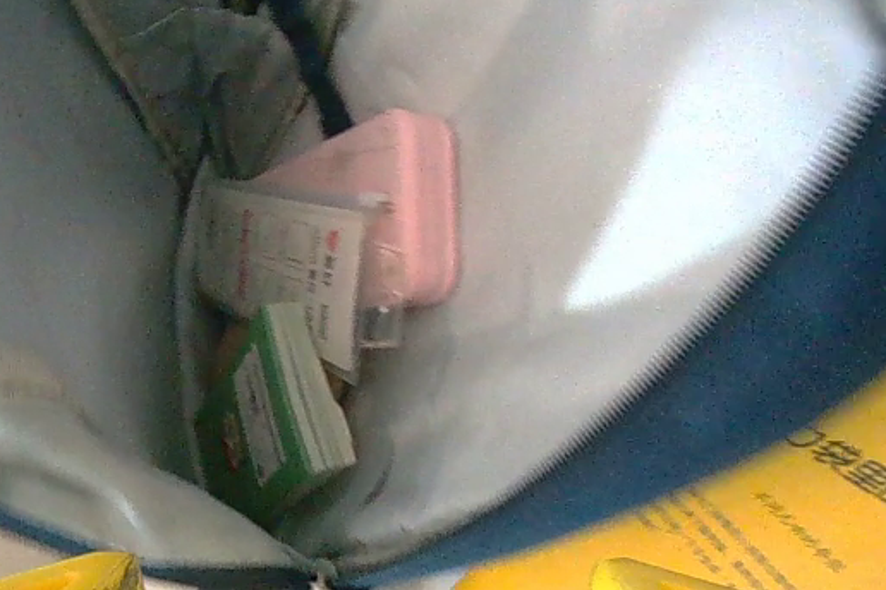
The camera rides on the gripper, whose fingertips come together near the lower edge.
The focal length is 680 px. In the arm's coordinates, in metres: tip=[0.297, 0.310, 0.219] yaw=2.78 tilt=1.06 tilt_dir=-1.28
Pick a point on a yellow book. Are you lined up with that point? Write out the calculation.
Yellow book: pixel (802, 527)
Where the gripper would land if it went straight down: (798, 569)
Error right in the picture ≈ 0.003 m
Error up in the picture ≈ 0.013 m
Picture right, in the arm's axes = (cos(yaw), sin(yaw)) = (cos(2.78), sin(2.78)) = (-0.935, 0.354)
Picture up, in the arm's axes = (-sin(yaw), cos(yaw)) = (-0.354, -0.935)
Move = error right · picture right + error up · picture up = 0.003 · (-0.935, 0.354) + 0.013 · (-0.354, -0.935) = (-0.007, -0.011) m
Target = tip + move = (0.297, 0.310) + (-0.007, -0.011) = (0.290, 0.299) m
Length of the move = √((-0.007)² + (-0.011)²) = 0.013 m
Lined up (within 0.02 m)? 0.013 < 0.02, so yes
